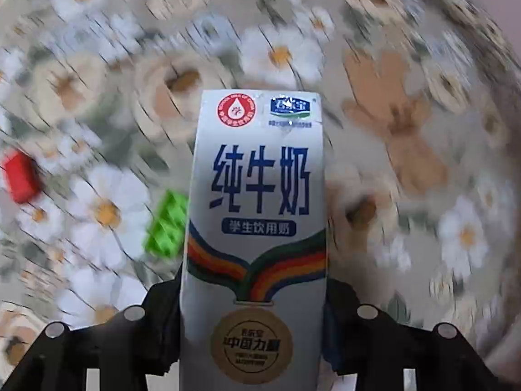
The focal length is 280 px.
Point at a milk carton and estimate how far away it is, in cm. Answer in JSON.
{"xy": [254, 274], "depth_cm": 8.7}
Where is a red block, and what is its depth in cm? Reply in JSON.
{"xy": [21, 175], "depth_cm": 16.1}
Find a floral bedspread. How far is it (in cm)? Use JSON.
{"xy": [72, 35], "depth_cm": 21.2}
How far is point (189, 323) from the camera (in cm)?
8.2
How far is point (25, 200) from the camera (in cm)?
16.7
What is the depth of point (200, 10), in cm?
23.5
